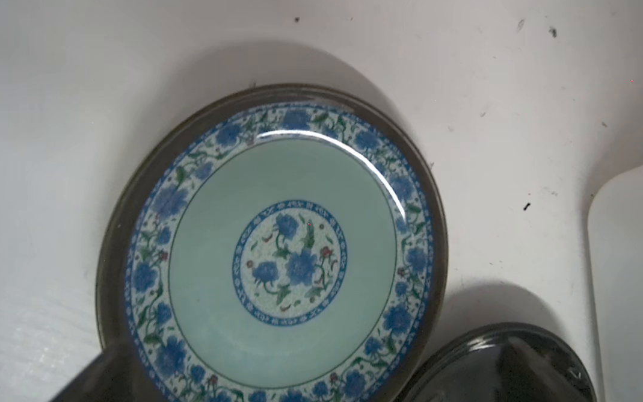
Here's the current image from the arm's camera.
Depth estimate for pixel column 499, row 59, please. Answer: Approximately 21.4 centimetres
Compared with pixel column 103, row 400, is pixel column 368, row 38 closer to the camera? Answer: No
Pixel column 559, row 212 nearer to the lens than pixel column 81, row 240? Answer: No
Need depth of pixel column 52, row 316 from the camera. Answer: Approximately 16.6 centimetres
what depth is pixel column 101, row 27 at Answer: Approximately 15.0 centimetres
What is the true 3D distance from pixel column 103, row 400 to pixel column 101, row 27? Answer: Approximately 12.5 centimetres
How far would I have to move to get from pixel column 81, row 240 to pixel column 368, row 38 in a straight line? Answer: Approximately 14.9 centimetres
